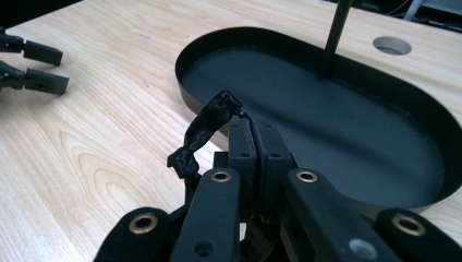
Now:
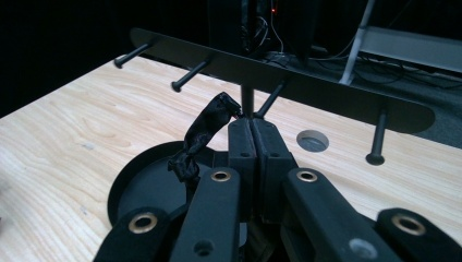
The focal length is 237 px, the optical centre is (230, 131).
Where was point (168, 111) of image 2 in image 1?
[226, 13]
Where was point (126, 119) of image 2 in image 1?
[183, 17]
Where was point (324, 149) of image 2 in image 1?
[406, 53]
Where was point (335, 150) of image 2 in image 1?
[419, 54]
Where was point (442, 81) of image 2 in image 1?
out of view
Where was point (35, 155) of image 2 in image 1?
[93, 40]
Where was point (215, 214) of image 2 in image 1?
on the gripper
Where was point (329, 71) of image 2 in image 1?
hidden
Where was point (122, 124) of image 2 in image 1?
[178, 21]
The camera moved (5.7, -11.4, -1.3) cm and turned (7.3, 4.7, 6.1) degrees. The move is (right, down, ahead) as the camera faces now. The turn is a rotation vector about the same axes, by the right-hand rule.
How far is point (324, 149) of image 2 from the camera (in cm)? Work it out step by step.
Match in image 1: (406, 53)
Lens distortion: small
Without the rotation = (406, 53) rotated by (-7.3, -4.7, -6.1) degrees = (365, 73)
Disparity in y = 73 − 149 = -76 px
Pixels from centre = 73 − 131 = -58 px
Depth = (focal length × move down − pixels from centre × move ahead) / disparity = (237 × (-11.4) − (-58) × (-1.3)) / (-76) = (-2701.8 − 75.4) / (-76) = -2777.2 / (-76) = 36.5 cm
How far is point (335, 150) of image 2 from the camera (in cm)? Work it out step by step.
Match in image 1: (419, 54)
Lens distortion: small
Without the rotation = (419, 54) rotated by (-7.3, -4.7, -6.1) degrees = (377, 73)
Disparity in y = 73 − 150 = -77 px
Pixels from centre = 73 − 131 = -58 px
Depth = (focal length × move down − pixels from centre × move ahead) / disparity = (237 × (-11.4) − (-58) × (-1.3)) / (-77) = (-2701.8 − 75.4) / (-77) = -2777.2 / (-77) = 36.1 cm
